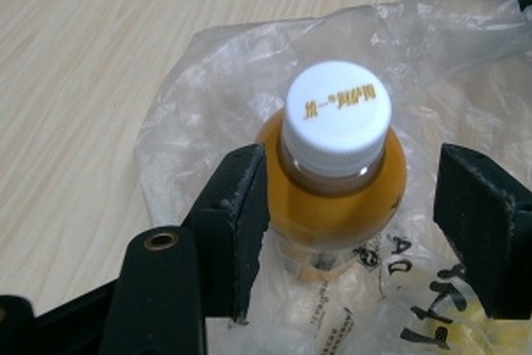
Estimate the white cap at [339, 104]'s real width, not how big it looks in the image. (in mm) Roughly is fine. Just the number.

27

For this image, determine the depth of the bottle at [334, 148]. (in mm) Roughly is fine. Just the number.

99

